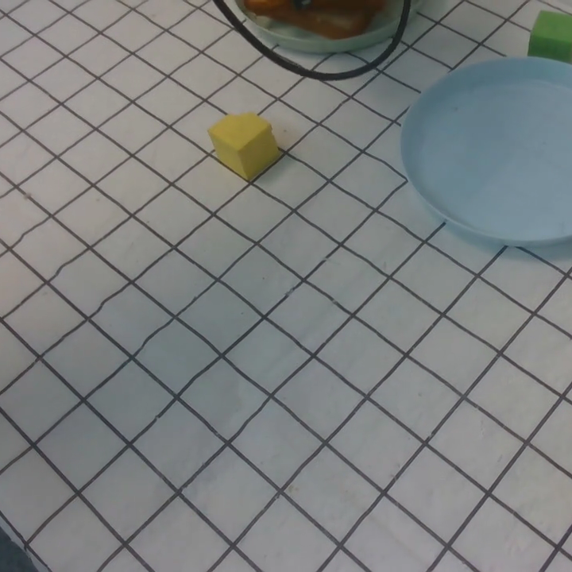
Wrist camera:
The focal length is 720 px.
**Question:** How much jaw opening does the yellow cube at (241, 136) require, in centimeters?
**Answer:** 4.8 centimeters

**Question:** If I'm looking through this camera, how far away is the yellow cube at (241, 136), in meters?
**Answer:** 0.553 meters

